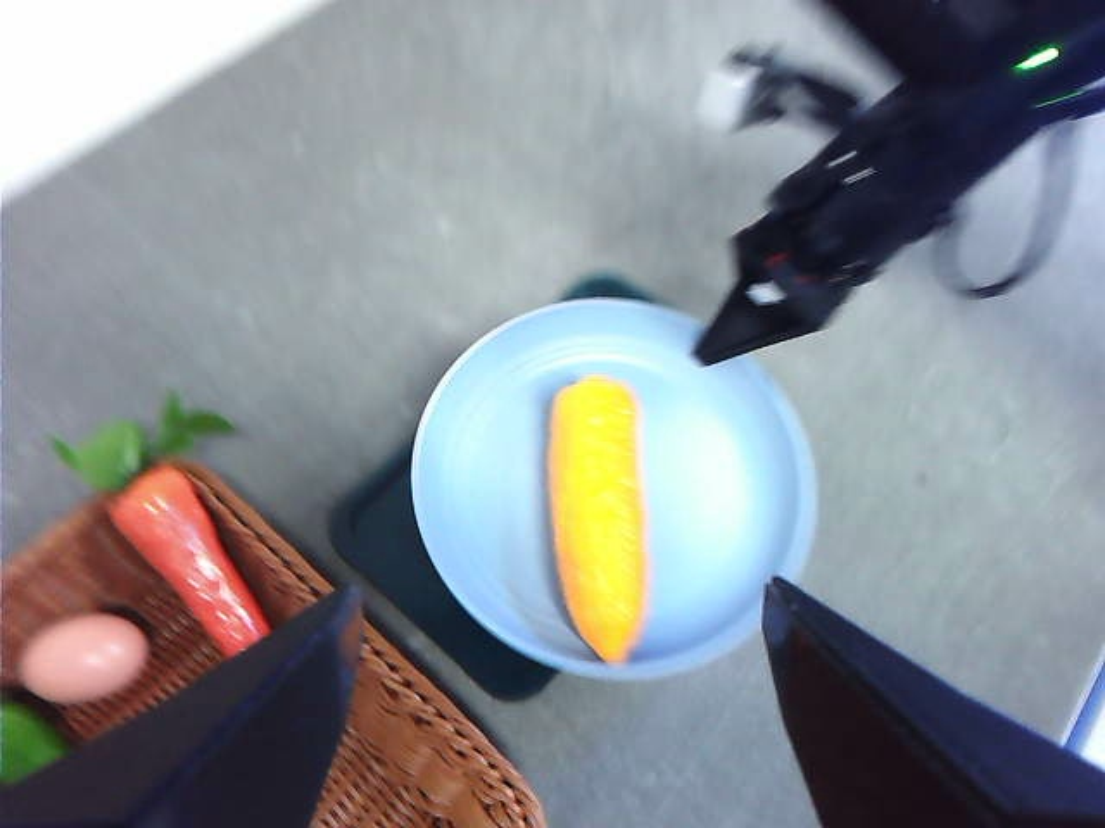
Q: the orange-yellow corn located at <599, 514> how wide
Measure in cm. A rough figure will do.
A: 5 cm
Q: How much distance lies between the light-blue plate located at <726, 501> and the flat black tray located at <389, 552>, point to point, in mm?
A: 200 mm
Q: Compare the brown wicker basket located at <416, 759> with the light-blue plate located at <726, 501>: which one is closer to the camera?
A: the brown wicker basket
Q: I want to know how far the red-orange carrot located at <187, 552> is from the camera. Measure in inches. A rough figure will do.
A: 16 in
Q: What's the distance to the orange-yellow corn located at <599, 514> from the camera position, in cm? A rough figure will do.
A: 39 cm
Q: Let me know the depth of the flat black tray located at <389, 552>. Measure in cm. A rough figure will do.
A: 46 cm
